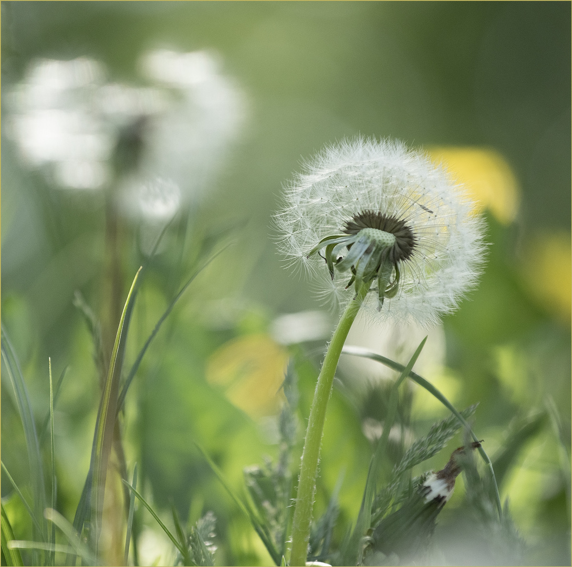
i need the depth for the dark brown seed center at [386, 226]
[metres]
0.173 metres
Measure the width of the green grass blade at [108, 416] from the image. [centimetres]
0.4 centimetres
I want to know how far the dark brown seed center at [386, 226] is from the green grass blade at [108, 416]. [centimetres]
7.5 centimetres
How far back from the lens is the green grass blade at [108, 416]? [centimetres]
17.7 centimetres
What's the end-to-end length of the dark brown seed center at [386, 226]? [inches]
0.6 inches
